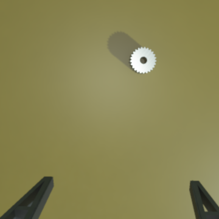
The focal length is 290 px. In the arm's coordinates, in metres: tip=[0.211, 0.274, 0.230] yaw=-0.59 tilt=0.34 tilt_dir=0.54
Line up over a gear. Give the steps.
Gear: at (146, 58)
Where the gripper would land: (110, 137)
Offset right in the image ~ 0.035 m
Offset up in the image ~ 0.085 m
Image right, in the arm's axes = (cos(yaw), sin(yaw)) = (cos(-0.59), sin(-0.59)) = (0.831, -0.556)
Image up, in the arm's axes = (-sin(yaw), cos(yaw)) = (0.556, 0.831)
Move = offset right * image right + offset up * image up = 0.035 * (0.831, -0.556) + 0.085 * (0.556, 0.831) = (0.076, 0.051) m
Goal = tip + move = (0.211, 0.274) + (0.076, 0.051) = (0.287, 0.325) m
Distance to move = sqrt(0.076**2 + 0.051**2) = 0.092 m
Lined up before the move (within 0.02 m)? 0.092 >= 0.02, so no
